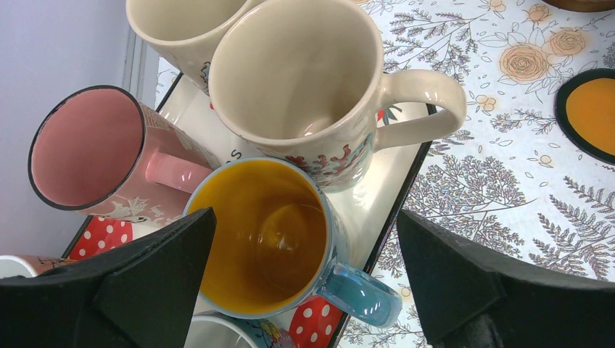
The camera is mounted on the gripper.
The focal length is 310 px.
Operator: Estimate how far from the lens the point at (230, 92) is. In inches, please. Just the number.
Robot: 7.2
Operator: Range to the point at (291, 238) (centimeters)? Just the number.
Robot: 26.6
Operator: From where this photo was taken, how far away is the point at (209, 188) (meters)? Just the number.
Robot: 0.175
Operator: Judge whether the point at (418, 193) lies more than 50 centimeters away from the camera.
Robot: No
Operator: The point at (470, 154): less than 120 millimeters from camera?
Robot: No
